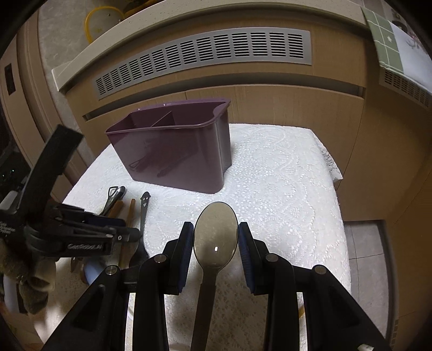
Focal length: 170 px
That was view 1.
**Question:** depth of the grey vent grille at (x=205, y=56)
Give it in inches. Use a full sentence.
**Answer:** From the lens, the grey vent grille at (x=205, y=56) is about 11.0 inches away.

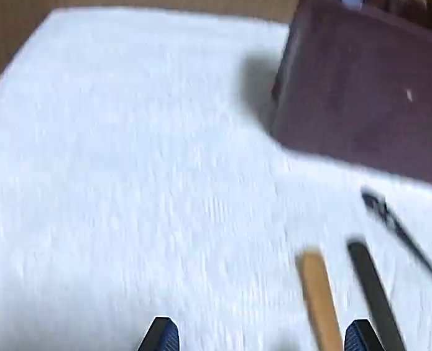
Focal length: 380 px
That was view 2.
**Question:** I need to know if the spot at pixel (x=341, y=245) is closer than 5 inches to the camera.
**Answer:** no

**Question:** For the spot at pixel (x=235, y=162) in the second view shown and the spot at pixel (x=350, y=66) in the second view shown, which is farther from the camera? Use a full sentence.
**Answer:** Of the spot at pixel (x=235, y=162) in the second view shown and the spot at pixel (x=350, y=66) in the second view shown, the camera is farther from the spot at pixel (x=235, y=162) in the second view shown.

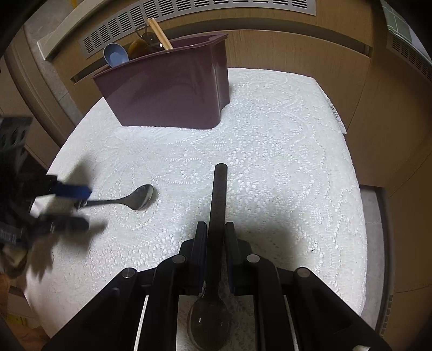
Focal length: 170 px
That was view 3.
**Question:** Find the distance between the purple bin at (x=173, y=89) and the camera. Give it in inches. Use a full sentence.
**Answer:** Relative to the camera, the purple bin at (x=173, y=89) sits at a depth of 6.1 inches.

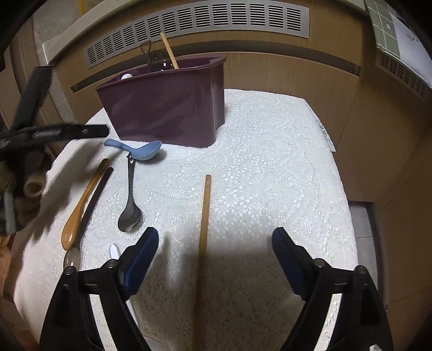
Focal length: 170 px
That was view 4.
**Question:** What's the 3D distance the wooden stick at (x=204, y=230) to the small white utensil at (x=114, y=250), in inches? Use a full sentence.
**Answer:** distance from the wooden stick at (x=204, y=230) to the small white utensil at (x=114, y=250) is roughly 3.7 inches

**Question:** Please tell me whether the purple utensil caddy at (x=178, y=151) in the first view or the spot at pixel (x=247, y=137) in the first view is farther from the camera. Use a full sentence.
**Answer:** Comparing the spot at pixel (x=247, y=137) in the first view and the purple utensil caddy at (x=178, y=151) in the first view, the more distant object is the spot at pixel (x=247, y=137) in the first view.

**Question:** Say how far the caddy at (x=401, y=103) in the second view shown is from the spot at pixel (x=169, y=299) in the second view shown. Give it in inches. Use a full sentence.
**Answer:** From the caddy at (x=401, y=103) in the second view shown to the spot at pixel (x=169, y=299) in the second view shown it is 6.6 inches.

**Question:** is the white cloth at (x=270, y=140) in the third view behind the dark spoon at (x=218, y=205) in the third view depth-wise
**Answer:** yes

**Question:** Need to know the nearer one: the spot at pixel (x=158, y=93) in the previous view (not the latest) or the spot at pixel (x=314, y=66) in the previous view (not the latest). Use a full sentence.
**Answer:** Measured from the camera, the closer of the spot at pixel (x=158, y=93) in the previous view (not the latest) and the spot at pixel (x=314, y=66) in the previous view (not the latest) is the spot at pixel (x=158, y=93) in the previous view (not the latest).

